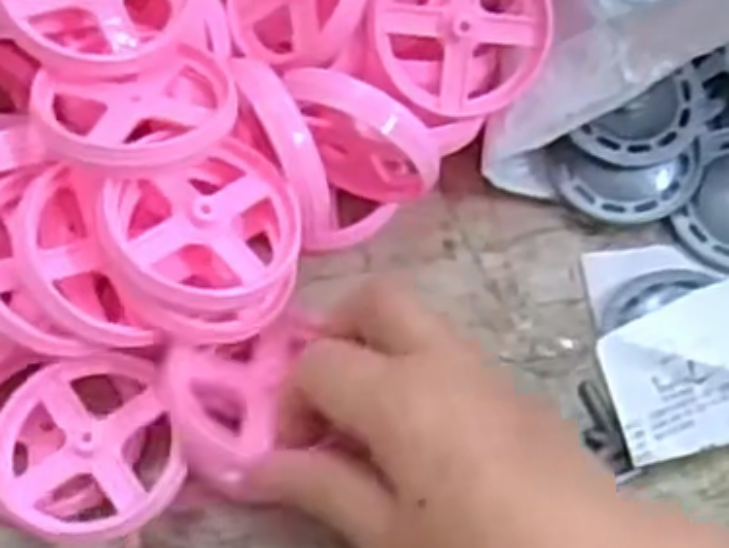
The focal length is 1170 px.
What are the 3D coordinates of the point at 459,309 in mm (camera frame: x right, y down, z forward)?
(35, 13, 424)

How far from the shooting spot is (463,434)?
32.4 cm

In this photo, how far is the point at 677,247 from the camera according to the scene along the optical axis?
43.1 centimetres

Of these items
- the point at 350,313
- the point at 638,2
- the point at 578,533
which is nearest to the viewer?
the point at 578,533

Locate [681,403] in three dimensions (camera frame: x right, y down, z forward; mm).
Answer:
(104, 43, 382)

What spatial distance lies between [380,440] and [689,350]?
0.115 metres

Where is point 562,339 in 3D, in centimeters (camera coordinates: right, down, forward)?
(7.1, 2.3, 41.9)

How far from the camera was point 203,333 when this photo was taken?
38.8 centimetres

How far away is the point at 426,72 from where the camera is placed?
42.2 cm

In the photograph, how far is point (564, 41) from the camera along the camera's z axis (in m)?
0.418

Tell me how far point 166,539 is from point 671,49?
0.785 ft

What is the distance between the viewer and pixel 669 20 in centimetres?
39.9

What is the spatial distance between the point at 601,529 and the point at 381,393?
0.252ft

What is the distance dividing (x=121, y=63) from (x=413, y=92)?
100 millimetres

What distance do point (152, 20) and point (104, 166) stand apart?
0.188ft

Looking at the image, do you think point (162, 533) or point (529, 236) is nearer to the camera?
point (162, 533)

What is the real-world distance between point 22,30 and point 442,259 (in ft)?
0.545

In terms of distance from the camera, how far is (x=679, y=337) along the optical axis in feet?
1.245

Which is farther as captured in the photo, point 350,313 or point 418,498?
point 350,313

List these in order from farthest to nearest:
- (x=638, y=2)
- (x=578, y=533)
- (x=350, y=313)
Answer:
(x=638, y=2) > (x=350, y=313) > (x=578, y=533)

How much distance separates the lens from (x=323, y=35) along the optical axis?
417mm

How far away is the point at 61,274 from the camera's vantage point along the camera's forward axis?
37.8cm

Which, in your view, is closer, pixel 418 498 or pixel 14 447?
pixel 418 498
